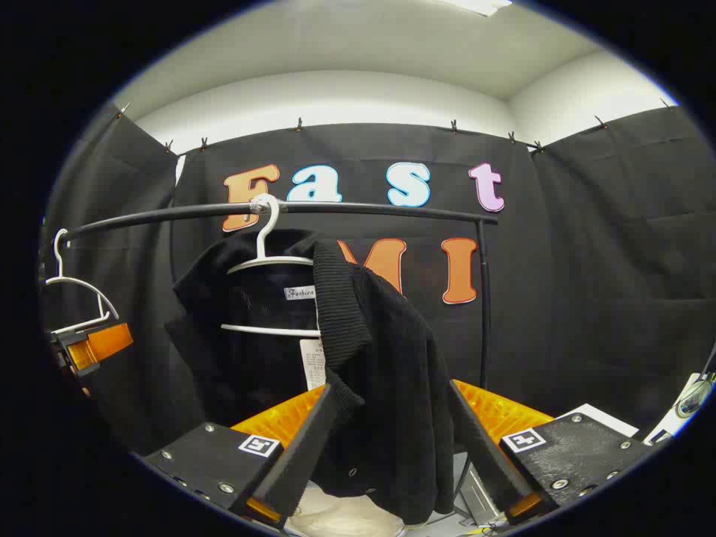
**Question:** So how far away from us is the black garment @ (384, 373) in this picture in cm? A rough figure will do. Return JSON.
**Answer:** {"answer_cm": 22}

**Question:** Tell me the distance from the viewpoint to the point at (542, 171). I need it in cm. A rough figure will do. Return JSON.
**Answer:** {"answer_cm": 106}

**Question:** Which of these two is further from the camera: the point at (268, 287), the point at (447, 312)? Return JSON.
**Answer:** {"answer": "point at (447, 312)"}

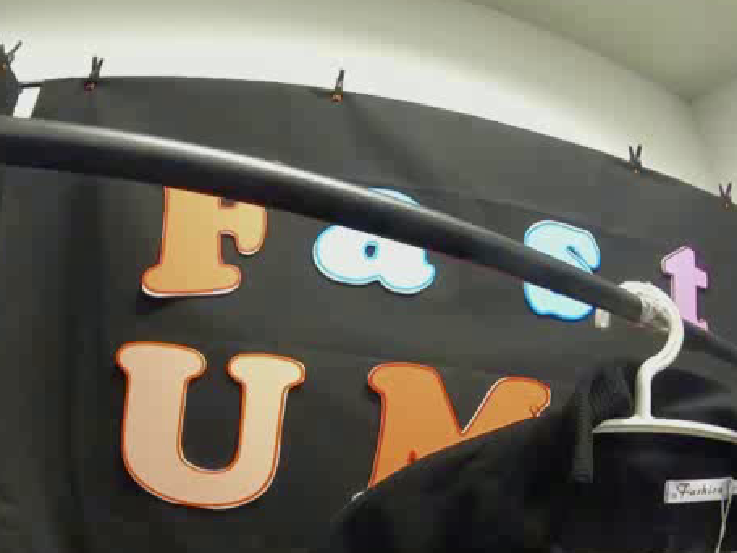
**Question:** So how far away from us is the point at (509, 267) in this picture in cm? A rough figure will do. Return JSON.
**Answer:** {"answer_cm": 23}

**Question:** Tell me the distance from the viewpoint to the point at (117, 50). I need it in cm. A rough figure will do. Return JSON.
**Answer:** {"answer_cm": 117}

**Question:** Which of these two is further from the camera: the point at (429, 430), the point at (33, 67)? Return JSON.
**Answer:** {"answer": "point at (33, 67)"}

